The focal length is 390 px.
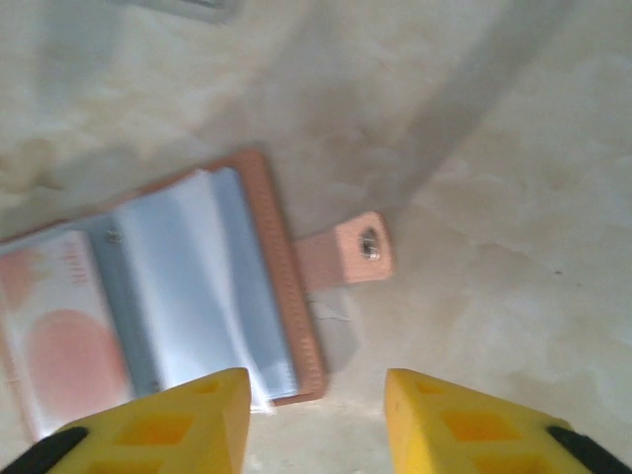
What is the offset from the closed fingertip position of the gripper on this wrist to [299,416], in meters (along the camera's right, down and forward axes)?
(-0.008, 0.039, 0.071)

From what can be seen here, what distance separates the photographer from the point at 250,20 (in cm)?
15.7

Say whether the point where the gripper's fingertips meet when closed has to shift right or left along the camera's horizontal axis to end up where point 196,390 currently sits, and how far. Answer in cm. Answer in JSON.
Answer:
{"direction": "left", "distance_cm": 2.5}

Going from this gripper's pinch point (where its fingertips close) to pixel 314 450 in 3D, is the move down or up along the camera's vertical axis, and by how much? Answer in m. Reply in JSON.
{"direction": "down", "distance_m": 0.054}

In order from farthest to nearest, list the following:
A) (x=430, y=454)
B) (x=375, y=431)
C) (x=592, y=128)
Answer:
1. (x=375, y=431)
2. (x=592, y=128)
3. (x=430, y=454)

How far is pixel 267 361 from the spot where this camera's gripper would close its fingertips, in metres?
0.07

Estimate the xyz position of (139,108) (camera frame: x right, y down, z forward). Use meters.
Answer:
(-0.079, -0.059, 0.172)

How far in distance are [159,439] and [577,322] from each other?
0.460ft

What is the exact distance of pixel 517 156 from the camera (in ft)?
0.46

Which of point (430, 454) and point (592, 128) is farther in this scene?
point (592, 128)

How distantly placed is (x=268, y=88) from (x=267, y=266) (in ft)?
0.24

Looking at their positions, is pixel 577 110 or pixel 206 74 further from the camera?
pixel 206 74

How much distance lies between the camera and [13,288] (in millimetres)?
180

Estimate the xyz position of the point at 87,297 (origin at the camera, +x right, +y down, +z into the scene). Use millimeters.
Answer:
(-101, 25, 170)

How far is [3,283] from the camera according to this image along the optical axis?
18.2cm

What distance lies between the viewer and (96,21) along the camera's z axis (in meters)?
0.17

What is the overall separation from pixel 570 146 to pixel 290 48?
0.361 feet

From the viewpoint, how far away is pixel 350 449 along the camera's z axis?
0.16 metres

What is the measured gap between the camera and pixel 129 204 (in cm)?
17.0

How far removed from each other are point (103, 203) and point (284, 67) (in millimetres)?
104

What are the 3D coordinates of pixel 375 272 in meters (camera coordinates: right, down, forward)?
(0.023, 0.012, 0.151)

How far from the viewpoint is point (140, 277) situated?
16.5 cm

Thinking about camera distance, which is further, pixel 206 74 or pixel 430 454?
pixel 206 74

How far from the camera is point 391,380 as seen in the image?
8.6cm

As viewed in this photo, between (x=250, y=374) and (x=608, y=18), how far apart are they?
0.18 m

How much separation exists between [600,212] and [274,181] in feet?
0.40

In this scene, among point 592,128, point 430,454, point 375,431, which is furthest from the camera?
point 375,431
